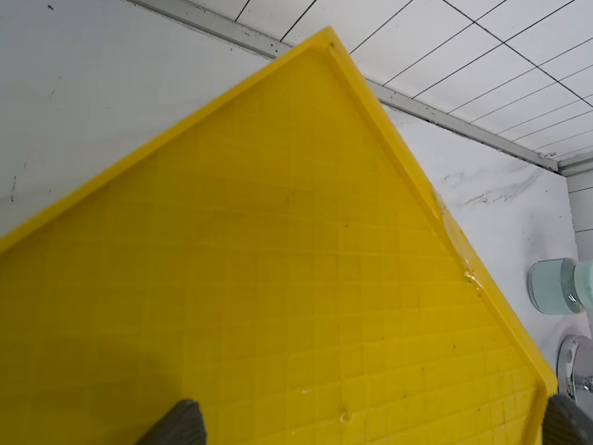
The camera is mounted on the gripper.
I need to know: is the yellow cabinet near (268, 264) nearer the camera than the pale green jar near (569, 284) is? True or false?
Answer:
True.
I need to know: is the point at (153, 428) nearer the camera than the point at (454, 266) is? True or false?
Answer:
True.
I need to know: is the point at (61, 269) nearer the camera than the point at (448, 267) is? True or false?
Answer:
True.
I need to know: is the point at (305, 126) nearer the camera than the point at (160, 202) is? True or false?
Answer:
False.
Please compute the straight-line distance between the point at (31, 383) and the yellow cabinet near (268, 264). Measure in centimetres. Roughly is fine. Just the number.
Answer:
6
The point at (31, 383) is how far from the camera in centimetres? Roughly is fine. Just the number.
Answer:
10
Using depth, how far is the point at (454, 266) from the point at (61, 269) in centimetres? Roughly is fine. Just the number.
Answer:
14
